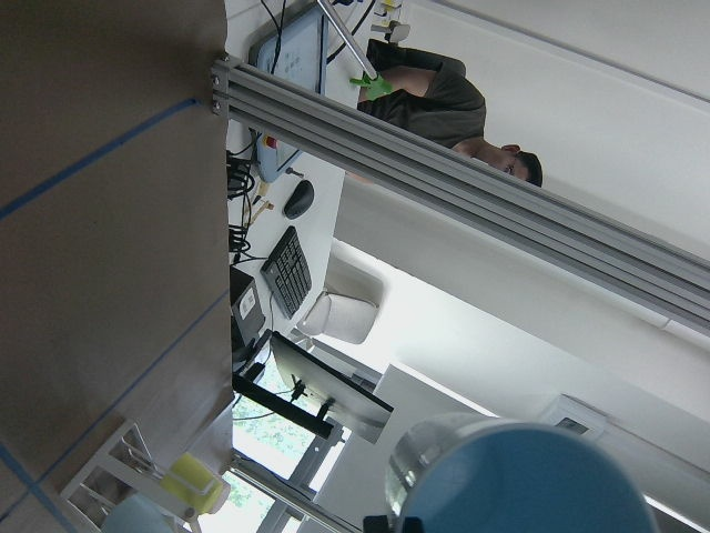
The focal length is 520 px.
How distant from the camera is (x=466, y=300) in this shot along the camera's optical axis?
2.434 meters

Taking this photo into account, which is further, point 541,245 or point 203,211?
point 203,211

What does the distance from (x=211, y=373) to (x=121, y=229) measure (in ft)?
1.678

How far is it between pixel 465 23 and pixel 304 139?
204.5 cm

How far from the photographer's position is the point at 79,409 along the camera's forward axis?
65.0 centimetres

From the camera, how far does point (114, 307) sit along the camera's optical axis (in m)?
0.617

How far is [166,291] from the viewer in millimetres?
711

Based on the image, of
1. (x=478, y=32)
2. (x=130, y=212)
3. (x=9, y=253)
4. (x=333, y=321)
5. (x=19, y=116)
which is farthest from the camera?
(x=333, y=321)

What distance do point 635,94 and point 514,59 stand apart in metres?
0.529

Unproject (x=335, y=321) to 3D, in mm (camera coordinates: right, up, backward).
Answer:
(-108, -281, -2785)

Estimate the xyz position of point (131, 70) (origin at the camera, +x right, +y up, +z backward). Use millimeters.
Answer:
(-206, 183, -473)

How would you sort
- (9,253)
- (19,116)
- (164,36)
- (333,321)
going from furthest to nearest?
(333,321) → (164,36) → (9,253) → (19,116)

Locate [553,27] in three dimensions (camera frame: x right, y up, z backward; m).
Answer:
(0.825, 1.011, -2.149)

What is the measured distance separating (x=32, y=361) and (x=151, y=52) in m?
0.334

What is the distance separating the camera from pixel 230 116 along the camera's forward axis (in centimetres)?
60.1

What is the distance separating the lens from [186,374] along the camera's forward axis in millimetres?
905

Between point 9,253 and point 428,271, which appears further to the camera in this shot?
point 428,271

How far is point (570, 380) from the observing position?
2.440 m

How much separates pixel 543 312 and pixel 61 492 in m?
2.157

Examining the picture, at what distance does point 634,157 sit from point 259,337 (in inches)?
75.11

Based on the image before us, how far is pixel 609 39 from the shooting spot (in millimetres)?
2083

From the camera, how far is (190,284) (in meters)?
0.766

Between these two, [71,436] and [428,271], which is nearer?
[71,436]
